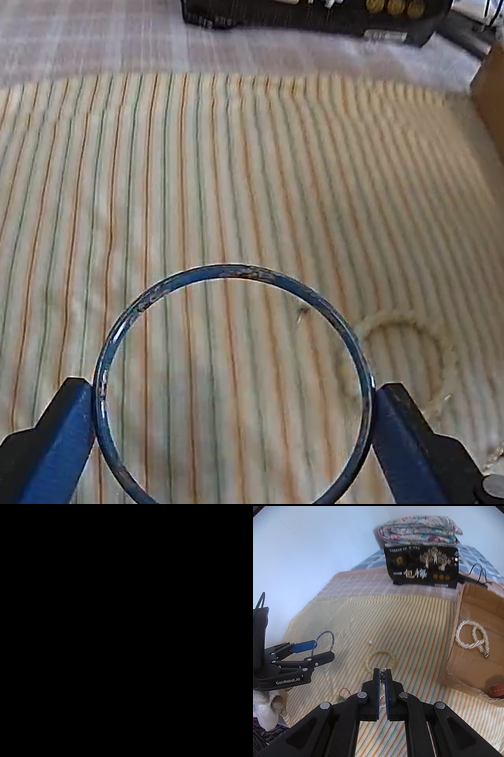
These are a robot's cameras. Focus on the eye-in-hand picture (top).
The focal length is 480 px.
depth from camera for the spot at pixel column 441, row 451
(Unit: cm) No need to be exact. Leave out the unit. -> 9
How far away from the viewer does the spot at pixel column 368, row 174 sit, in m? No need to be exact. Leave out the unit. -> 0.28
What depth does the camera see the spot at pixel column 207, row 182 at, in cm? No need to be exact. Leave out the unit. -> 25
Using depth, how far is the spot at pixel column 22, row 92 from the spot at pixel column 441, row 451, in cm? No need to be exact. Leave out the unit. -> 29
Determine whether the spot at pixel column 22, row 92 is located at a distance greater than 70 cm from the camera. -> No.
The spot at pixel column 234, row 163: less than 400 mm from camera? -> Yes.
